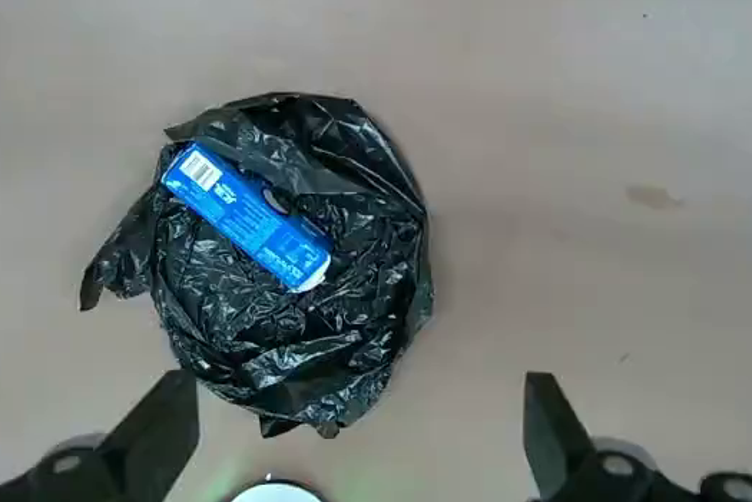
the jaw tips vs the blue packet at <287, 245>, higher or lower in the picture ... Lower
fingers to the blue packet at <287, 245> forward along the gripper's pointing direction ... 404 millimetres
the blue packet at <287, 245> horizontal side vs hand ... Left
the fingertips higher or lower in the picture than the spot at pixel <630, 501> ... Higher
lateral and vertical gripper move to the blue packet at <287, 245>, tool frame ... 106 millimetres to the left, 47 millimetres down
